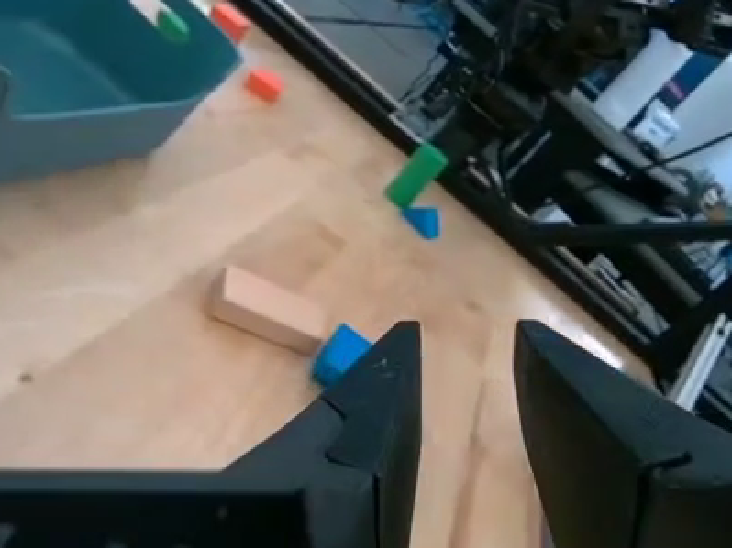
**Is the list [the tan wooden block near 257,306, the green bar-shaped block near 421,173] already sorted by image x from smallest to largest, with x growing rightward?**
yes

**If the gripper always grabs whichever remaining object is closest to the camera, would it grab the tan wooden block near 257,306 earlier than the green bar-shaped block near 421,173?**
yes

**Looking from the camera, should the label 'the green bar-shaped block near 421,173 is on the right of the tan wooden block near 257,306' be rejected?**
no

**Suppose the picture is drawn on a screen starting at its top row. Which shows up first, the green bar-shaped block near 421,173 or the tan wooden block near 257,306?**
the green bar-shaped block

